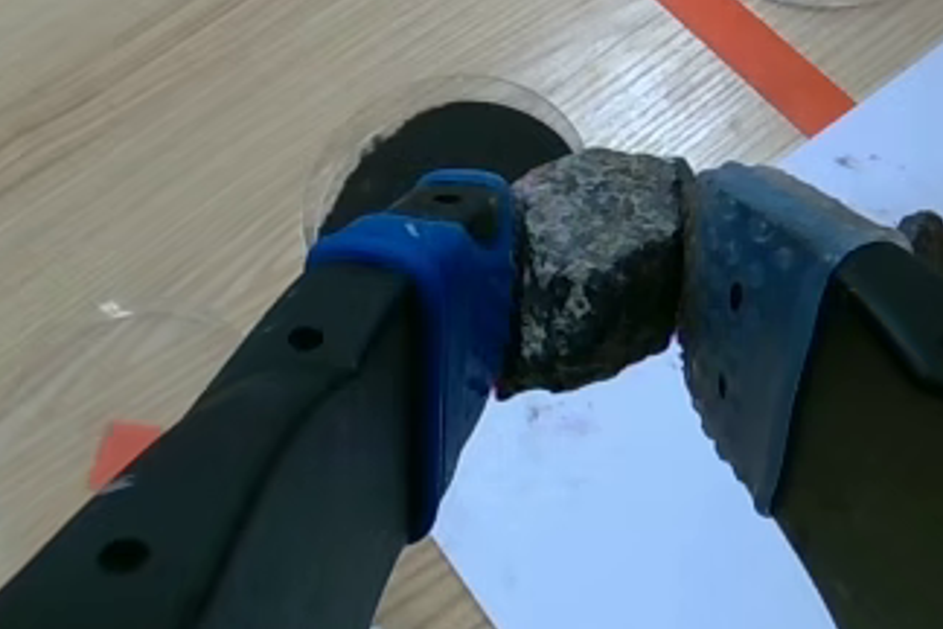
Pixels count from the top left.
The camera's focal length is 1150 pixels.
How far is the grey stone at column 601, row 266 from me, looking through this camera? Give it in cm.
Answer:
It's roughly 14 centimeters from the lens.
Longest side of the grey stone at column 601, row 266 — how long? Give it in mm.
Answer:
30 millimeters, roughly.
